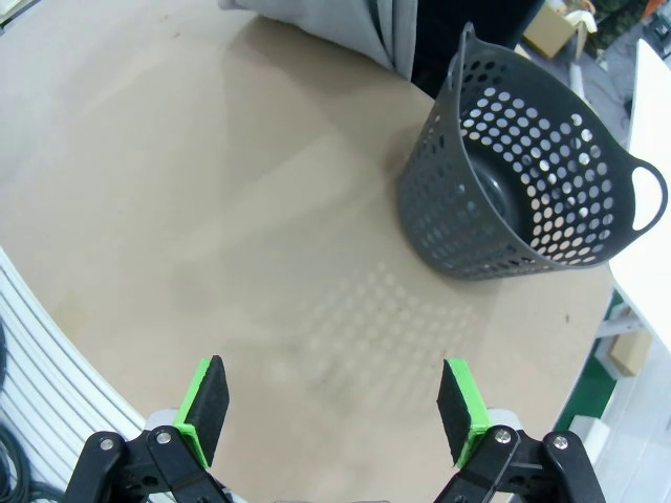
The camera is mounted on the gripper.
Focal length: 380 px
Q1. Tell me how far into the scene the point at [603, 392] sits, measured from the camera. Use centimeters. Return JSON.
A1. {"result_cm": 129.2}

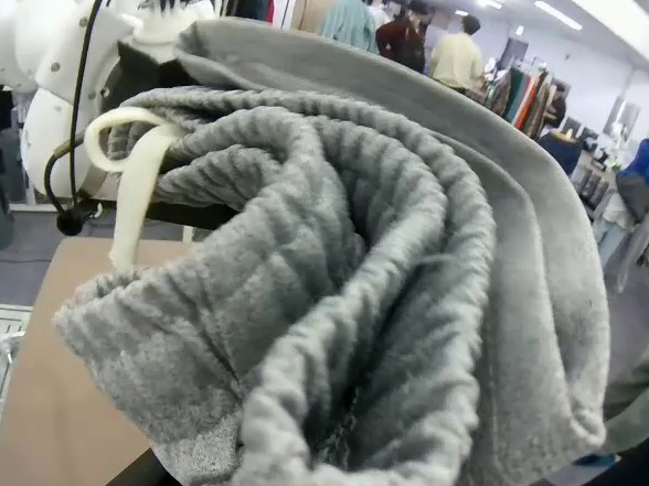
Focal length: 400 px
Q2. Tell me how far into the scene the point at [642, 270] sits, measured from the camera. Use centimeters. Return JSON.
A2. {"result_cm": 339.2}

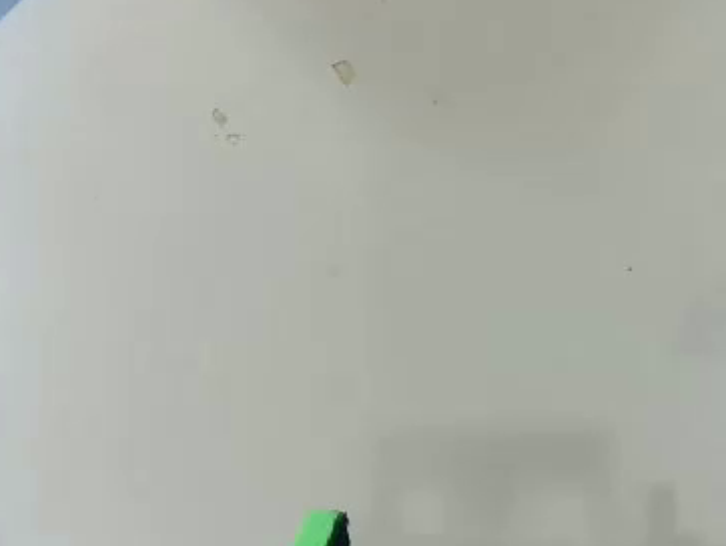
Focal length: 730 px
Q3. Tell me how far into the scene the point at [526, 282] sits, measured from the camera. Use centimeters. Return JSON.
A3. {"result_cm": 24.4}

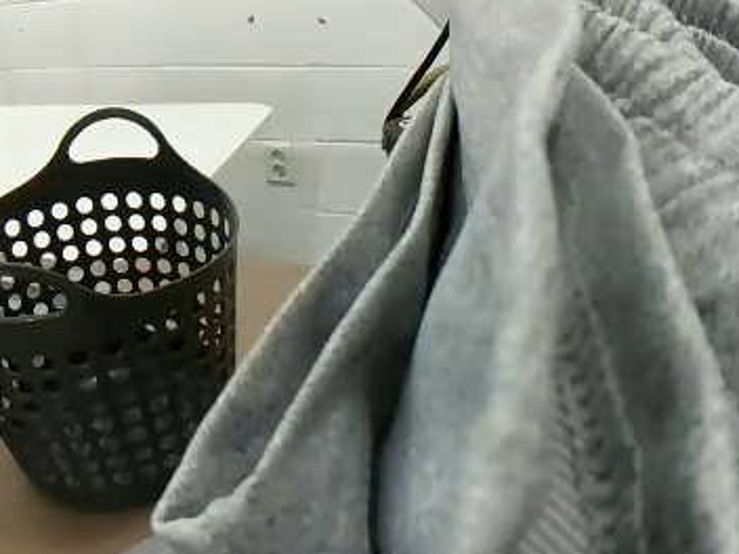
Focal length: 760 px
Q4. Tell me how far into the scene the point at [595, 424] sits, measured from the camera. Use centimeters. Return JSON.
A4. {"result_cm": 7.3}

